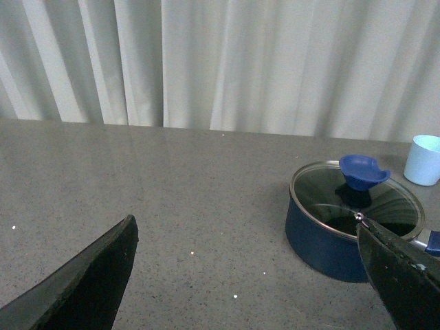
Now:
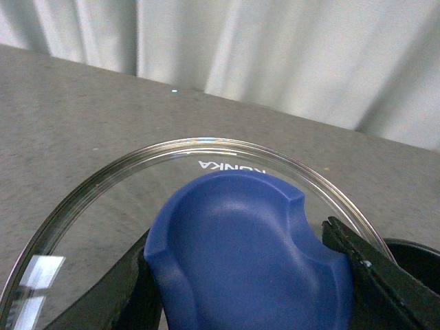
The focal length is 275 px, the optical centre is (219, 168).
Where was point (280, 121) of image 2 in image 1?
[262, 138]
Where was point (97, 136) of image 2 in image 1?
[150, 161]
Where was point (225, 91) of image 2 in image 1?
[223, 126]
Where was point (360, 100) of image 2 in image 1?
[310, 115]
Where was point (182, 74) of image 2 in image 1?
[193, 120]
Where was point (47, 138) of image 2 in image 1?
[120, 166]
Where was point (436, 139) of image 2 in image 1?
[367, 131]
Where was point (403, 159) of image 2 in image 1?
[348, 147]
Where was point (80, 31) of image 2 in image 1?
[125, 104]
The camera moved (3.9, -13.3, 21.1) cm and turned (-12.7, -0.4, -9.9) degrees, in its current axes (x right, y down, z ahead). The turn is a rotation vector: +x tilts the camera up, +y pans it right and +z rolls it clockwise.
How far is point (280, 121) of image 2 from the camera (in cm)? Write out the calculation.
Match in image 1: (262, 138)
Lens distortion: small
Without the rotation = (262, 138) rotated by (12.7, 0.4, 9.9) degrees = (276, 83)
Parallax in y = 83 − 121 = -38 px
Pixels from centre = 83 − 168 = -85 px
Depth = (focal length × move down − pixels from centre × move ahead) / parallax = (275 × (-13.3) − (-85) × 21.1) / (-38) = (-3657.5 − (-1793.5)) / (-38) = -1864 / (-38) = 49.1 cm
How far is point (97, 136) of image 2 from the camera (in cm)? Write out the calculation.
Match in image 1: (150, 161)
Lens distortion: small
Without the rotation = (150, 161) rotated by (12.7, 0.4, 9.9) degrees = (157, 87)
Parallax in x = 157 − 97 = 60 px
Pixels from centre = 157 − 219 = -62 px
Depth = (focal length × move right − pixels from centre × move ahead) / parallax = (275 × 3.9 − (-62) × 21.1) / 60 = (1072.5 − (-1308.2)) / 60 = 2380.7 / 60 = 39.7 cm
